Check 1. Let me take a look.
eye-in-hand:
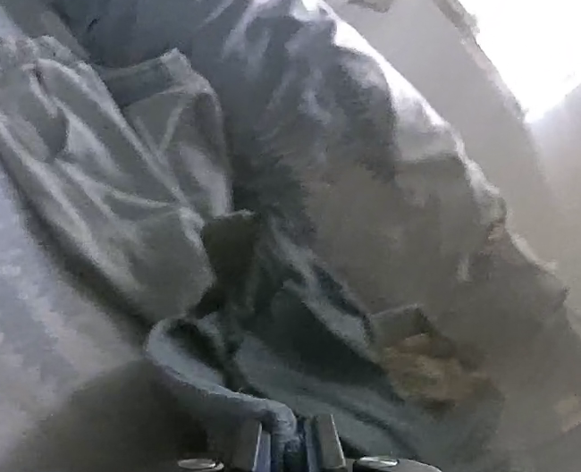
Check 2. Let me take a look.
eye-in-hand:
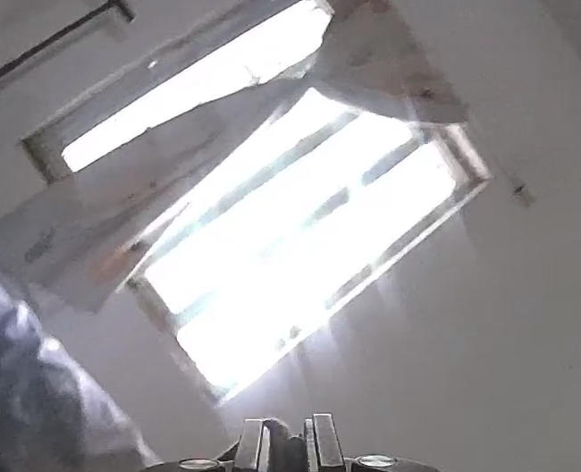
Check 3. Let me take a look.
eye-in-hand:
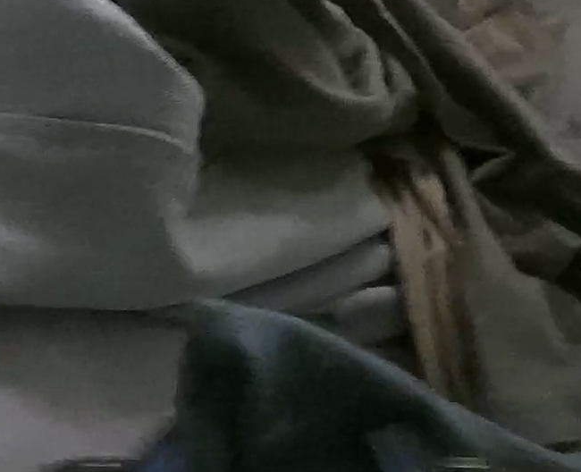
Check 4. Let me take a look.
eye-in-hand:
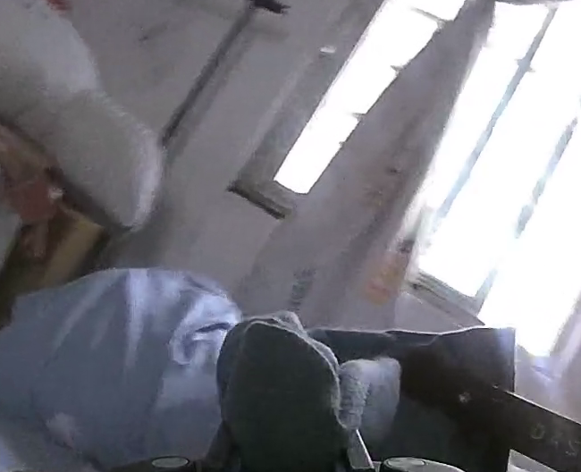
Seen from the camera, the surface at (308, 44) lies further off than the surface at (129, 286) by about 606 mm.
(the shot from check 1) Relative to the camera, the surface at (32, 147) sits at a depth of 528 mm.
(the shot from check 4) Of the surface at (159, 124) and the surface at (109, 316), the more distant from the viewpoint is the surface at (159, 124).
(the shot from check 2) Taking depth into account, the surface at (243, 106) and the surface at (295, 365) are 711 mm apart.
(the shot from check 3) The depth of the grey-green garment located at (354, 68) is 254 mm.
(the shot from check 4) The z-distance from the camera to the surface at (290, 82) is 1611 mm.
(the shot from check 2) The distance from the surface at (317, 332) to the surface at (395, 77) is 774 mm.
